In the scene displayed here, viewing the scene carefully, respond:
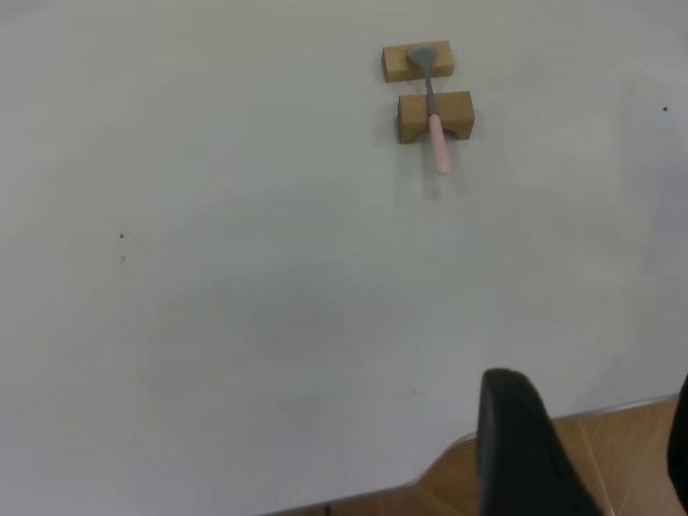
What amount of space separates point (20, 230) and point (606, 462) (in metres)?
0.489

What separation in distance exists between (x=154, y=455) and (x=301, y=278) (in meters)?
0.168

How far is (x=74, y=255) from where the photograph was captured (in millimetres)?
539

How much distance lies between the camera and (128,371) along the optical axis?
0.493 metres

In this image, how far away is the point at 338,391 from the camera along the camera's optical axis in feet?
1.581

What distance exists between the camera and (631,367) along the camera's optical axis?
0.485 m

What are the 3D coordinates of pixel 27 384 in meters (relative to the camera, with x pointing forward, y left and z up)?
(0.491, 0.239, -0.088)

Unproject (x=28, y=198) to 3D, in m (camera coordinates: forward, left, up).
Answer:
(0.566, 0.274, 0.058)

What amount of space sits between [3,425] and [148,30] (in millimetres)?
391

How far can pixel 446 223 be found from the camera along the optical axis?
545mm

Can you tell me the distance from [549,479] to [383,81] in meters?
0.566

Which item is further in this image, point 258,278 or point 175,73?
point 175,73

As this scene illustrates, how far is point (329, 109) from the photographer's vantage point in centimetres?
60.3

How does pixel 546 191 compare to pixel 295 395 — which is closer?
pixel 295 395

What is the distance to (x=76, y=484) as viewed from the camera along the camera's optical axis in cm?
45.7

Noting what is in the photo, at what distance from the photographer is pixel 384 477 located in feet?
1.488

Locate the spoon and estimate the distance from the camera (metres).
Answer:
(434,128), 0.547 metres

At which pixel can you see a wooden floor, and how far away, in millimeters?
(452, 495), 447 millimeters
